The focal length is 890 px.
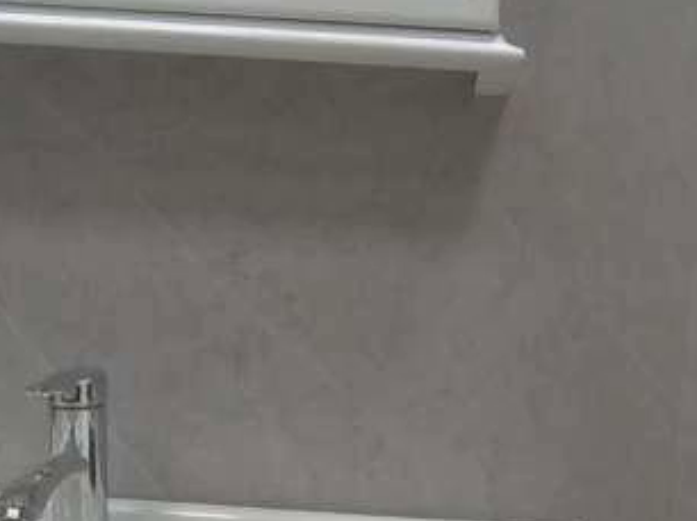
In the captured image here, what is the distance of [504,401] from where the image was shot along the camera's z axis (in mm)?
752

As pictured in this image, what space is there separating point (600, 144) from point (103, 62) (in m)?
0.418

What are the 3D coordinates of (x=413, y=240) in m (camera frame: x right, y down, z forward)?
(0.056, -0.016, 0.759)

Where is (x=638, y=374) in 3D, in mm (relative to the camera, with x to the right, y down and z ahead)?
(250, 98, 741)

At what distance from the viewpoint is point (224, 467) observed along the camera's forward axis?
0.776 m

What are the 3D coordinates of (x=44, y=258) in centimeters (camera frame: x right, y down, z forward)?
(-25.5, 0.1, 79.0)

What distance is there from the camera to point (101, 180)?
2.576 feet

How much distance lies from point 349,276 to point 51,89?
0.291 m

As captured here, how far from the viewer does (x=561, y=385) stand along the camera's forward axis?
0.747 metres

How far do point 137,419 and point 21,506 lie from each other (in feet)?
0.615

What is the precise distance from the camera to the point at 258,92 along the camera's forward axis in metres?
0.772

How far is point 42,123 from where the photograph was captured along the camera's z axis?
2.593 ft

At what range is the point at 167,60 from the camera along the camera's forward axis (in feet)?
2.556

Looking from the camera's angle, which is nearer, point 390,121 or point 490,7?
point 490,7

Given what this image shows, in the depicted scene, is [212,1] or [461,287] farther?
[461,287]

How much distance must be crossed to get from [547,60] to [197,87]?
0.959 feet

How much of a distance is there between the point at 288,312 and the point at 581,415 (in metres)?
0.268

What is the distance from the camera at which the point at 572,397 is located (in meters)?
0.747

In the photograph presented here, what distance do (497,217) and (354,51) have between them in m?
0.192

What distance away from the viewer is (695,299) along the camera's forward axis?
73.6 centimetres
